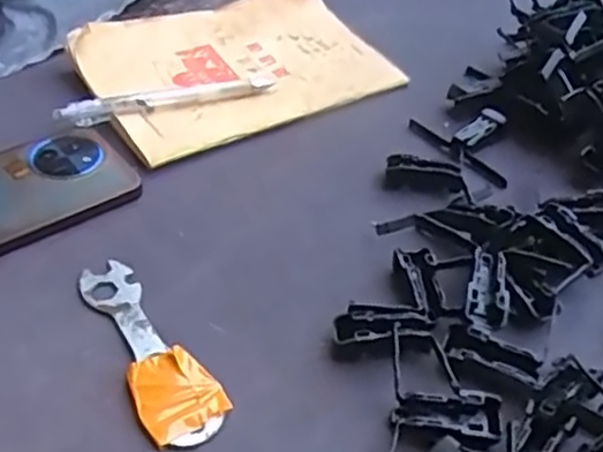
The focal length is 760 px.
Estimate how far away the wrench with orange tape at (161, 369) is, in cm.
37.7
